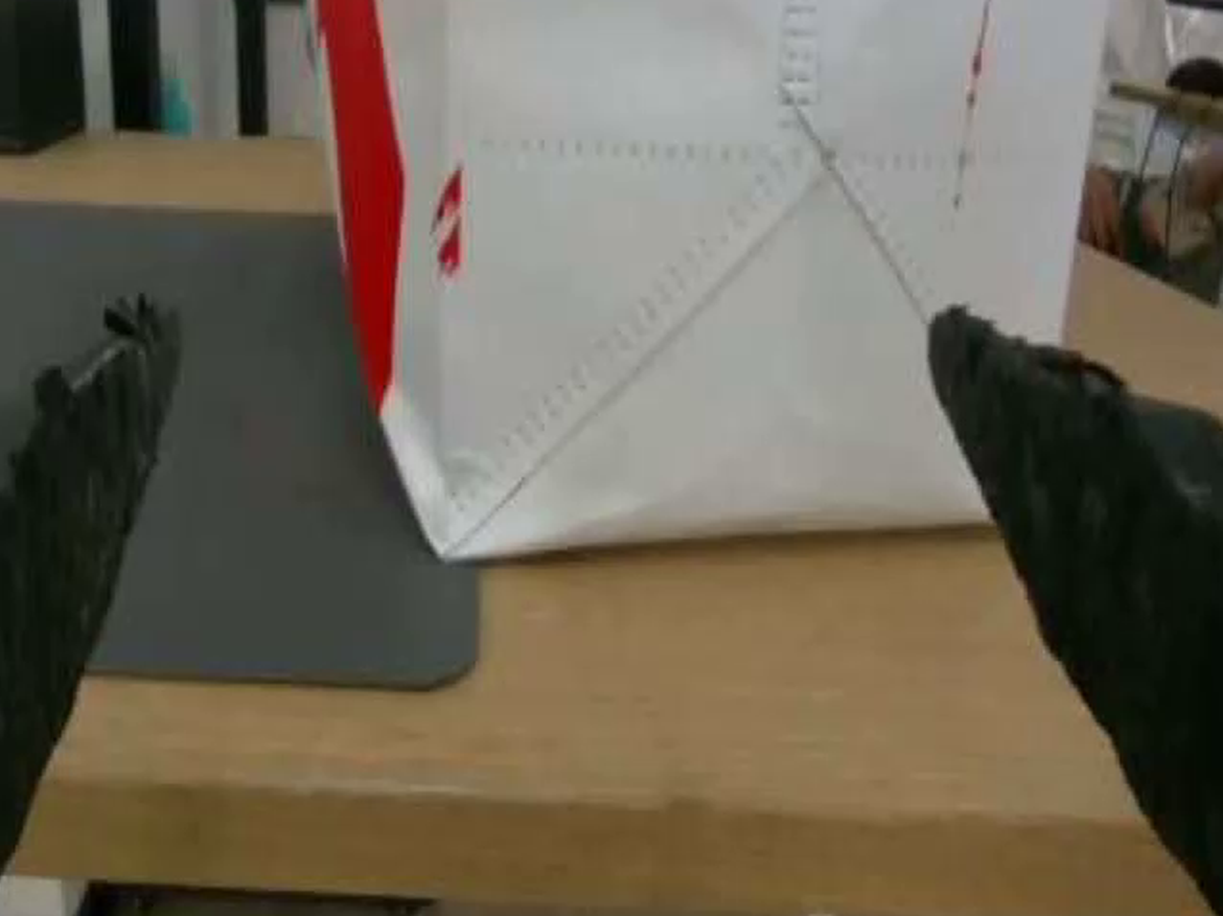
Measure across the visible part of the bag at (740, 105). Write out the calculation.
Physical span ≈ 21.1 cm
Edge pixels: (330, 105), (1093, 105)
Span in pixels = 1093 - 330 = 763 px
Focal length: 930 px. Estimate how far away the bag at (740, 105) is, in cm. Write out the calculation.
Distance from the camera = focal length × physical span / span in pixels = 930 × 21.1 / 763 = 25.7 cm
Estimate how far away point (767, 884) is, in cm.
18.8
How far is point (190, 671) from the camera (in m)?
0.218
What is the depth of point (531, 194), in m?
0.240
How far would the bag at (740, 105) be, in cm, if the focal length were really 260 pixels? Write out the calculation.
Distance from the camera = focal length × physical span / span in pixels = 260 × 21.1 / 763 = 7.2 cm
